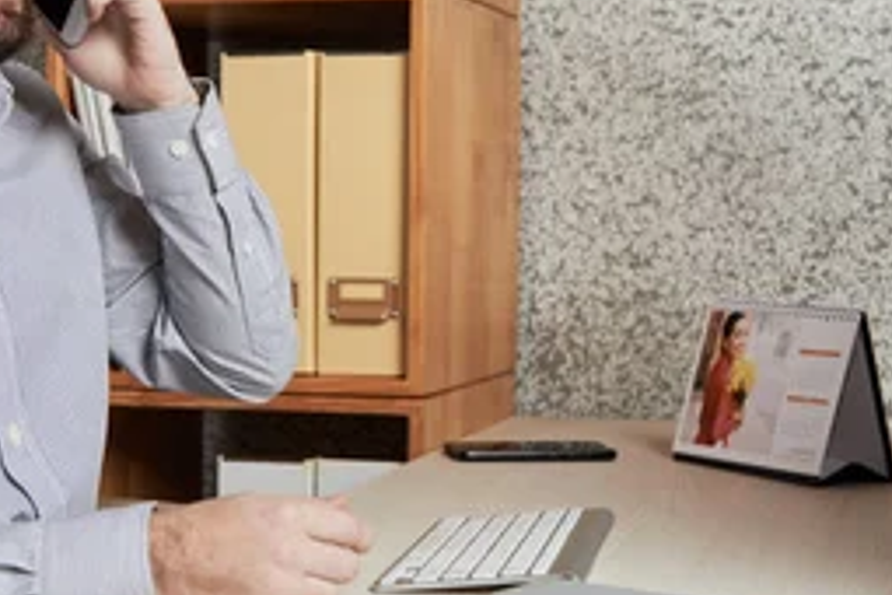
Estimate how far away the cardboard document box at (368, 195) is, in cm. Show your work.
Edge pixels: (362, 54), (362, 377)
Real size parallel to the image plane ≈ 30.9 cm
Apparent size = 377 − 54 = 323 px
Focal length ≈ 1810 px
Distance = focal length × real size ÷ apparent size = 1810 × 30.9 ÷ 323 = 173.2 cm
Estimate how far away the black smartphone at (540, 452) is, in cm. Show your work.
Edge pixels: (443, 450), (617, 451)
Real size parallel to the image plane ≈ 15.3 cm
Apparent size = √((617 − 443)² + (451 − 450)²) = 174 px
Distance = focal length × real size ÷ apparent size = 1810 × 15.3 ÷ 174 = 159.2 cm
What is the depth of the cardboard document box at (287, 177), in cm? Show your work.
Edge pixels: (301, 52), (301, 374)
Real size parallel to the image plane ≈ 31.3 cm
Apparent size = 374 − 52 = 322 px
Distance = focal length × real size ÷ apparent size = 1810 × 31.3 ÷ 322 = 175.9 cm
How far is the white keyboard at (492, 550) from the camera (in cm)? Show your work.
Edge pixels: (393, 561), (604, 544)
Real size parallel to the image plane ≈ 13.3 cm
Apparent size = √((604 − 393)² + (561 − 544)²) = 212 px
Distance = focal length × real size ÷ apparent size = 1810 × 13.3 ÷ 212 = 113.6 cm
